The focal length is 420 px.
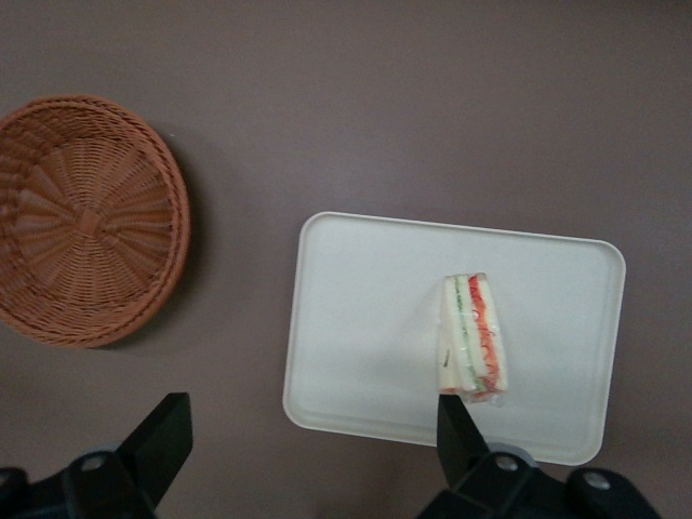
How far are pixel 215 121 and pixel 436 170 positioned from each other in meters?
0.28

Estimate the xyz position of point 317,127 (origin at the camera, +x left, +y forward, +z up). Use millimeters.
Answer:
(38, 509, 168)

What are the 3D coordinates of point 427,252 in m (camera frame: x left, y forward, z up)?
(-0.094, 0.501, 0.015)

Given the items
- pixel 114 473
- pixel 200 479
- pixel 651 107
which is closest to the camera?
pixel 114 473

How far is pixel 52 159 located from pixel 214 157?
0.683 feet

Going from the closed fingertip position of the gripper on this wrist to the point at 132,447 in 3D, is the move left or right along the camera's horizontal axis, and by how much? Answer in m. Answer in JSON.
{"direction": "left", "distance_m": 0.047}

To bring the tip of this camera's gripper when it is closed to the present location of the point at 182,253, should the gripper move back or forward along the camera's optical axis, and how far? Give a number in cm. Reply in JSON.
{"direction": "forward", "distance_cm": 30.2}

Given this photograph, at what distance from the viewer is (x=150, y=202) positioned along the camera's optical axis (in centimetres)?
51.3

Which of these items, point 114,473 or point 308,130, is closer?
point 114,473

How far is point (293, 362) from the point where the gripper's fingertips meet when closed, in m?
0.36

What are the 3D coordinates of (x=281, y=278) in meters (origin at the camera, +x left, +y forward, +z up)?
(0.083, 0.517, -0.016)

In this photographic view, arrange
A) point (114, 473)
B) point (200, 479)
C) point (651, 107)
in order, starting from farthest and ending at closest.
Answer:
point (200, 479) > point (651, 107) > point (114, 473)

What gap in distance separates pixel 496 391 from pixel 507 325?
0.258ft

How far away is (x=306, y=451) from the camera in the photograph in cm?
52.0

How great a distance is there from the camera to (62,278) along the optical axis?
52.8 cm

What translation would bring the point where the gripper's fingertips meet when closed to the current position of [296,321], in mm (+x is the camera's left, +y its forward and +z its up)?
(52, 350, -17)

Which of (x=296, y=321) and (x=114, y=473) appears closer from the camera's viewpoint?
(x=114, y=473)

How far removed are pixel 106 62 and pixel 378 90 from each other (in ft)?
1.14

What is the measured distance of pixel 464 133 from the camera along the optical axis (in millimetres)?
495

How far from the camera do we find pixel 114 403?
0.54 meters

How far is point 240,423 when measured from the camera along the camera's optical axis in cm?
52.6

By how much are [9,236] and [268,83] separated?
38.3 cm

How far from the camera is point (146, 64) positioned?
0.52 meters

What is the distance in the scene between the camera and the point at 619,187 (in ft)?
1.58

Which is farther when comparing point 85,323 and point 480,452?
point 85,323

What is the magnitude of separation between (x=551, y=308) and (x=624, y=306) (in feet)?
0.27

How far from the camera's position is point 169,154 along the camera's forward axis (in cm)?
46.5
